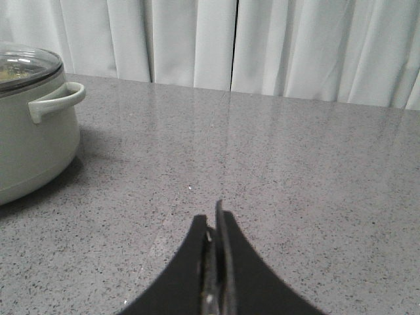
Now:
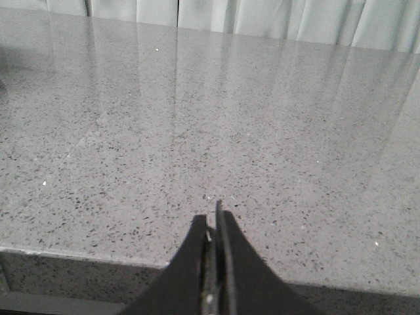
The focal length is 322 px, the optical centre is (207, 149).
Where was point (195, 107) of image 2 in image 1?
[247, 204]
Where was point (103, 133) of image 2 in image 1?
[169, 240]
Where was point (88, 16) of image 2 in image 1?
[151, 82]
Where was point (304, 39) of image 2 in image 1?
[356, 101]
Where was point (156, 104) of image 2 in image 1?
[213, 200]
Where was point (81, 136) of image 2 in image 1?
[151, 243]
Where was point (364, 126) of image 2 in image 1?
[414, 231]
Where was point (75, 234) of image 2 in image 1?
out of view
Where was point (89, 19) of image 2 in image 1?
[152, 85]
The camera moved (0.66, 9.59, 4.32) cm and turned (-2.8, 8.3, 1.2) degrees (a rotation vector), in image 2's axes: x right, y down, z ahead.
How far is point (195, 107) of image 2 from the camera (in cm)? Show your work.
Match in image 1: (247, 204)
Lens distortion: small
Without the rotation = (247, 204) rotated by (2.8, -8.3, -1.2) degrees = (201, 187)
Parallax in y = 187 - 107 = 80 px
Pixels from centre = 187 - 149 = 38 px
Depth = (focal length × move down - pixels from centre × move ahead) / parallax = (322 × 9.59 - 38 × 4.32) / 80 = (3087.98 - 164.16) / 80 = 2923.82 / 80 = 36.5 cm
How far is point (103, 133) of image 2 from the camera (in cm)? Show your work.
Match in image 1: (169, 240)
Lens distortion: small
Without the rotation = (169, 240) rotated by (2.8, -8.3, -1.2) degrees = (123, 227)
Parallax in y = 227 - 133 = 94 px
Pixels from centre = 227 - 149 = 78 px
Depth = (focal length × move down - pixels from centre × move ahead) / parallax = (322 × 9.59 - 78 × 4.32) / 94 = (3087.98 - 336.96) / 94 = 2751.02 / 94 = 29.3 cm
